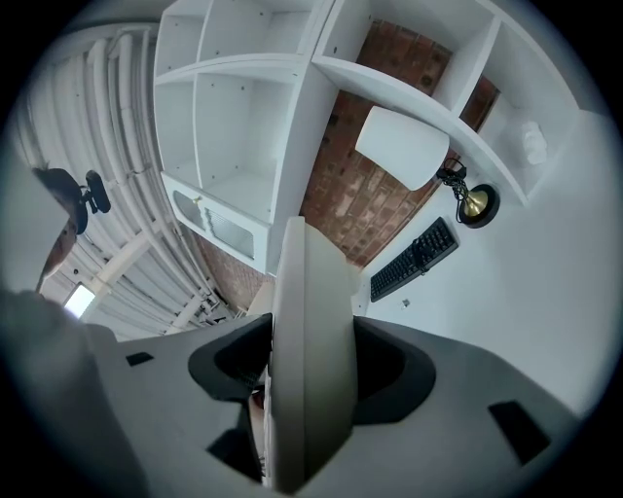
1. Between point (209, 243) and point (345, 168), how far is it? Give it in inches. Round it.
about 64 inches
2. is point (345, 168) further away than 50 inches from cam
Write 1 for yes and 0 for no.
0
3. Give me the range from the camera to point (178, 218). Give it in inches. Round it.
about 26 inches
4. Estimate the real-world distance between point (255, 141) and point (203, 187). Give it in inches. Round it.
about 11 inches
5. How far from the camera would you say point (233, 242) is? Give it in inches. Round it.
about 24 inches
